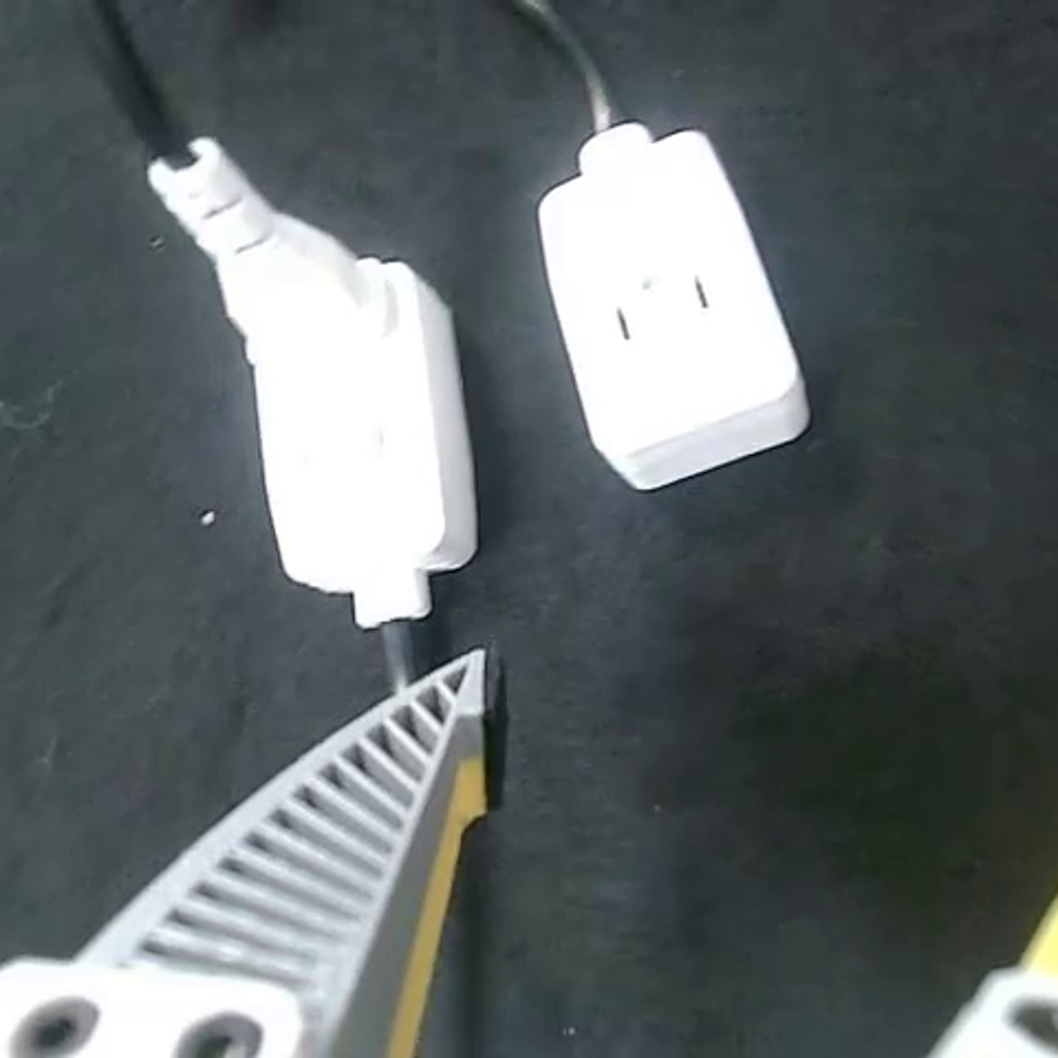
[request] I'd like to know the width of the white socket. Give it in centimetres. Return JSON.
[reply] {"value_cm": 3.1}
[request] depth from camera for the white socket
Give it in centimetres. Return JSON.
[reply] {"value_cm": 14.6}
